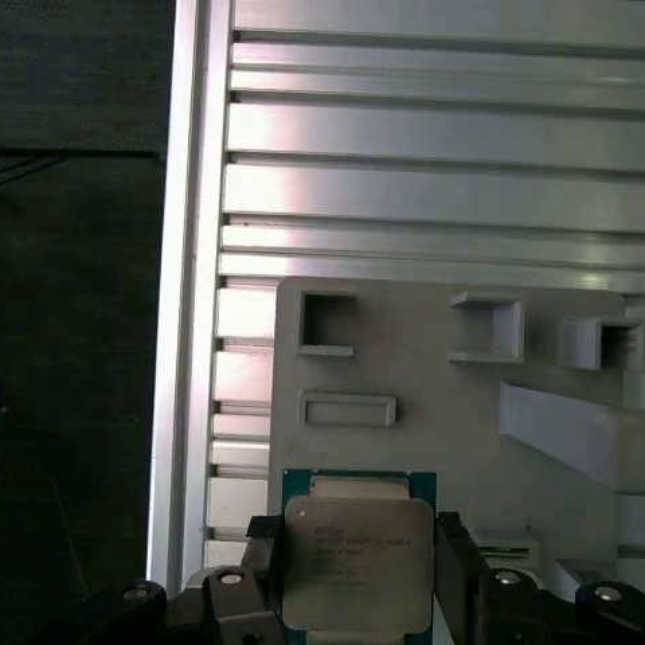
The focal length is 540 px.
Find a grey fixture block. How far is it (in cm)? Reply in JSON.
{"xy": [625, 449], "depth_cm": 19.0}
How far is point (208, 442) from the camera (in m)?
0.337
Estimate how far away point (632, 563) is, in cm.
33.4
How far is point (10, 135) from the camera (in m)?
1.214
